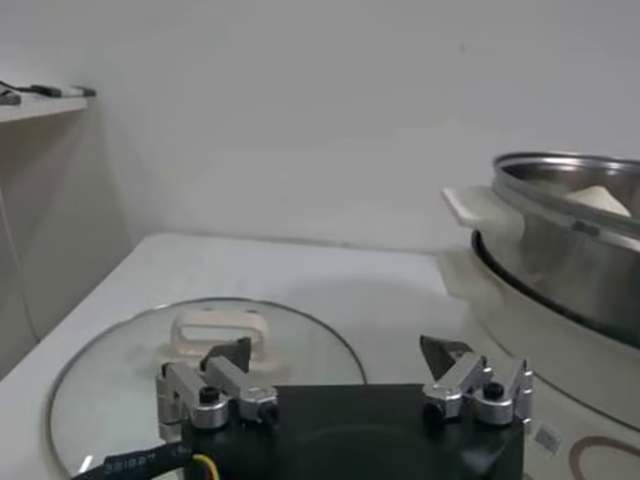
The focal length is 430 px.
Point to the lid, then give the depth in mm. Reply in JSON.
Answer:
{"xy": [130, 377], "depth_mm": 401}

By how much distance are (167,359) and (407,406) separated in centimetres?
31.4

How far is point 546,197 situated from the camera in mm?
283

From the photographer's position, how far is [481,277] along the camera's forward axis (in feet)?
1.130

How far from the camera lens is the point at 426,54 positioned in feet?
2.053

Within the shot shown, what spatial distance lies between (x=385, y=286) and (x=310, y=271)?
111 mm

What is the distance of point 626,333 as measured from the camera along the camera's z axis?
9.93 inches

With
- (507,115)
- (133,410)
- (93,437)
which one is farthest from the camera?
(507,115)

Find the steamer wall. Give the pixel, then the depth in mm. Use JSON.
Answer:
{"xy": [625, 269], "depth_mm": 247}

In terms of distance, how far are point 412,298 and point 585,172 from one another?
257 mm

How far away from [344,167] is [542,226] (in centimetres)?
43.2

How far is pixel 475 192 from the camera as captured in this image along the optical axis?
36.2 cm

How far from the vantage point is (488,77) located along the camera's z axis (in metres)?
0.635

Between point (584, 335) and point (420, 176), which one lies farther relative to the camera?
point (420, 176)

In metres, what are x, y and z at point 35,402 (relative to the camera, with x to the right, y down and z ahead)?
(-0.248, 0.141, 0.366)

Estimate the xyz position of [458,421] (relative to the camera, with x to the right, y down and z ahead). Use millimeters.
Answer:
(50, 65, 153)

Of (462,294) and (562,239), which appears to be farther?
(462,294)

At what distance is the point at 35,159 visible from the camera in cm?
69.4

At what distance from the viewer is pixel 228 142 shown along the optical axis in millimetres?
681
